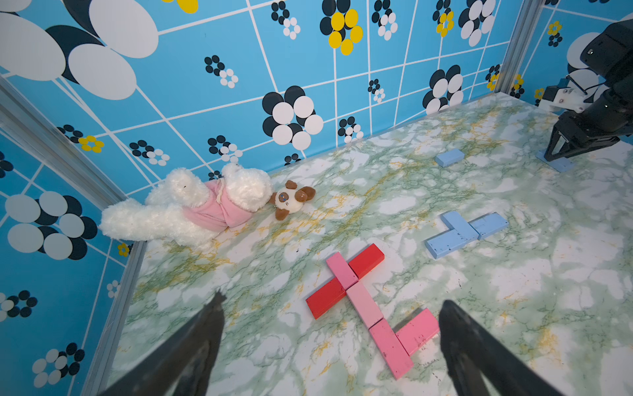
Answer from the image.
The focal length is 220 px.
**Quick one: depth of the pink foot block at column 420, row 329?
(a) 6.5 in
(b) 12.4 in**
b

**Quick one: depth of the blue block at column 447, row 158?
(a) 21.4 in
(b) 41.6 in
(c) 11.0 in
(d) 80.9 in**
a

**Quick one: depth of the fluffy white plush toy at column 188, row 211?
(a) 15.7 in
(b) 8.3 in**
a

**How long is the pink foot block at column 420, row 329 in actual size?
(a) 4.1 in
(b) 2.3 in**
b

